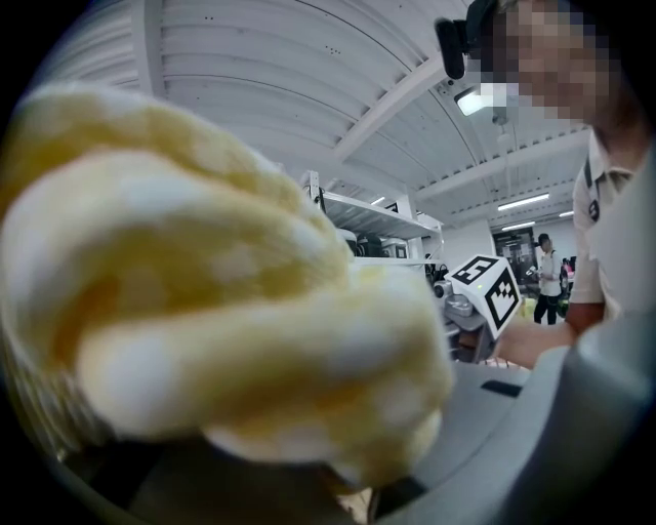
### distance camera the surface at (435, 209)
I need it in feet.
About 11.0 feet.

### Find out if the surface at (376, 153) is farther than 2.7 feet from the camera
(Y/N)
Y

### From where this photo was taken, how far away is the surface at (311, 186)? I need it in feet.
About 3.0 feet from the camera.

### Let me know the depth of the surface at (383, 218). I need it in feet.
It's roughly 4.6 feet from the lens.

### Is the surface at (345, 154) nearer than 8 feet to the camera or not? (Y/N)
Y

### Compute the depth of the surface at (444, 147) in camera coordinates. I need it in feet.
Depth: 5.1 feet.

